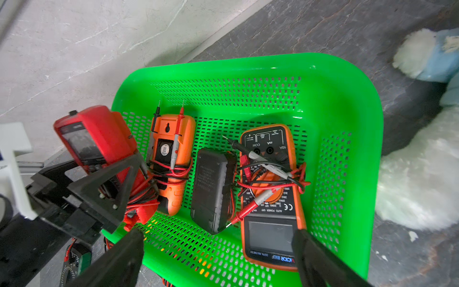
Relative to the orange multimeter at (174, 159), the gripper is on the right.
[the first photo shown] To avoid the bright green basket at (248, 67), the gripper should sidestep left.
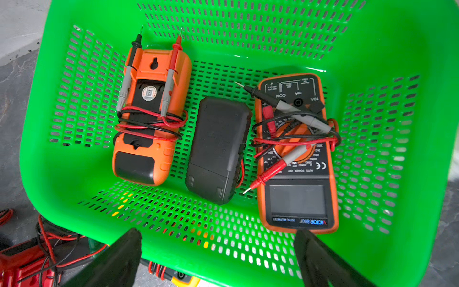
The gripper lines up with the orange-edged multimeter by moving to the left.
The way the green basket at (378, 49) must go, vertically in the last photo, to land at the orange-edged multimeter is down.
